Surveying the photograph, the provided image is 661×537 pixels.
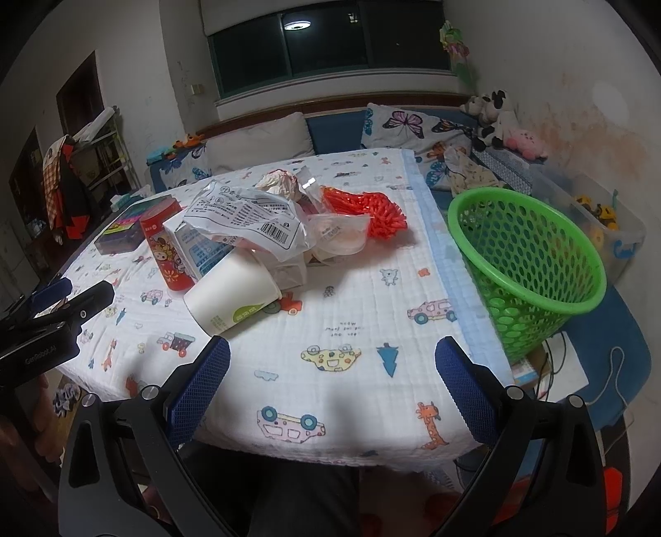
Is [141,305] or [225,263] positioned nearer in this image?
[225,263]

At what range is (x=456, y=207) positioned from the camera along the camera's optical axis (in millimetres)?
326

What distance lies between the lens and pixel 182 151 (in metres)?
1.355

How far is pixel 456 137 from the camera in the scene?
1.098m

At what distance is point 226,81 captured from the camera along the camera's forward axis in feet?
5.669

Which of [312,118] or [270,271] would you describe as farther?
[312,118]

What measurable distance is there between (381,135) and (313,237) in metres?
1.141

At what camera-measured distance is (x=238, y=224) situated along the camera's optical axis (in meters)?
0.205

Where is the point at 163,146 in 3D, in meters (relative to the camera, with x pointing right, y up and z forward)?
(-1.274, 0.898, 1.452)

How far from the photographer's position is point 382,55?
1.539 m

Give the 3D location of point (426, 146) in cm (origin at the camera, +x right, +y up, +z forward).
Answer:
(47.6, 60.1, 112.4)

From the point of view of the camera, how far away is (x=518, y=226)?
37.9cm

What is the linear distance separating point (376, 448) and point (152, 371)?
0.237m

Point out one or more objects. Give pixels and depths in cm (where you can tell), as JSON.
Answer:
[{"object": "white milk carton", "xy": [198, 244], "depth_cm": 23.3}, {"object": "green mesh basket", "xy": [529, 264]}, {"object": "upside-down red cup", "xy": [165, 252], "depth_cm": 26.2}, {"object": "tipped white paper cup", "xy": [236, 289], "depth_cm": 22.5}]

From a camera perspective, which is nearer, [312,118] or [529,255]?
[529,255]

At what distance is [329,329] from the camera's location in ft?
0.762

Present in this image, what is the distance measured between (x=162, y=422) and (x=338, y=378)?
0.155m

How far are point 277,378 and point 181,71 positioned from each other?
7.015 ft
